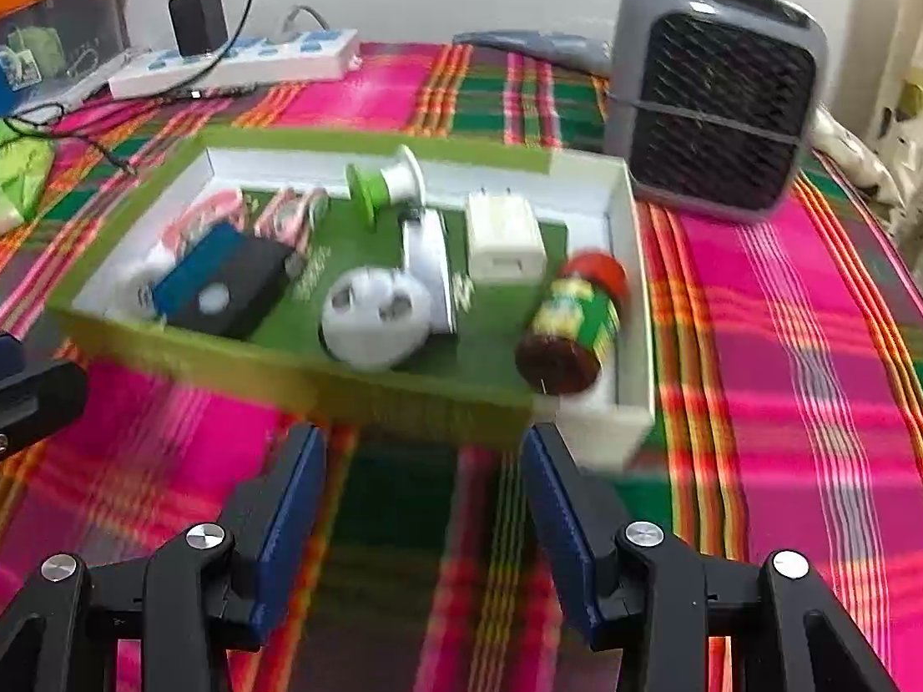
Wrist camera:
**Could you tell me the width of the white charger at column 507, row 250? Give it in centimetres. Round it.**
3

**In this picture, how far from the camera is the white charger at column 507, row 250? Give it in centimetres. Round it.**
21

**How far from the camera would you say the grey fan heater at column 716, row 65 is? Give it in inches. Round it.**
8

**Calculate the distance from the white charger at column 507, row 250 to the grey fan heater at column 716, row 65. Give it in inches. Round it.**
5

